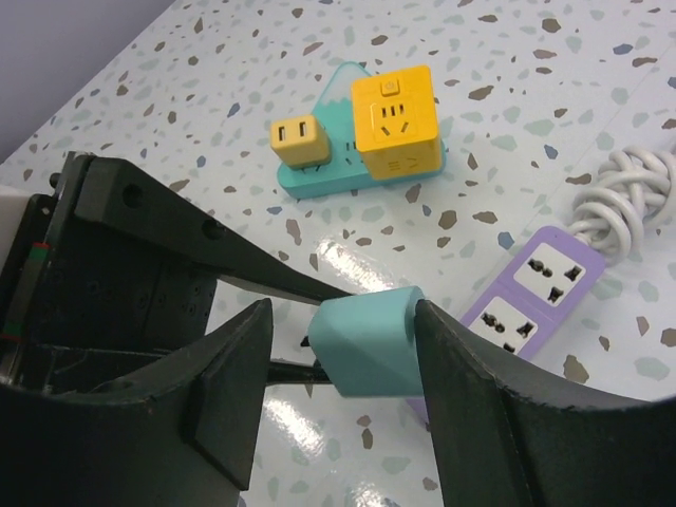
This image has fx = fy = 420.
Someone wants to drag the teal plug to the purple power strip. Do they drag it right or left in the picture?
right
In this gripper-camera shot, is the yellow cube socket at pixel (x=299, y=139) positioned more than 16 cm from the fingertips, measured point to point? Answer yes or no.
yes
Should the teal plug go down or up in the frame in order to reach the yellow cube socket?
up
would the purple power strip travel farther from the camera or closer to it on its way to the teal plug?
closer
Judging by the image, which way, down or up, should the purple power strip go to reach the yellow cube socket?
up
